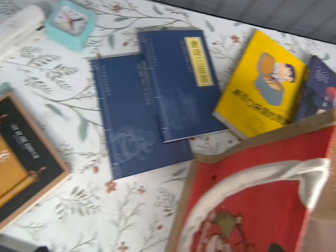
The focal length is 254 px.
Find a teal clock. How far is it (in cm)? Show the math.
Location: (71, 23)
Endpoints: (49, 14), (90, 35)
Apparent size = sqrt((90 - 49)^2 + (35 - 14)^2) = 46 px
True size ≈ 6.9 cm
Depth = focal length * true size / apparent size = 254 * 6.9 / 46 = 38.1 cm
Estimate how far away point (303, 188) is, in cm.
18.7
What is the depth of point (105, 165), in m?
0.379
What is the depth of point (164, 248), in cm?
36.2
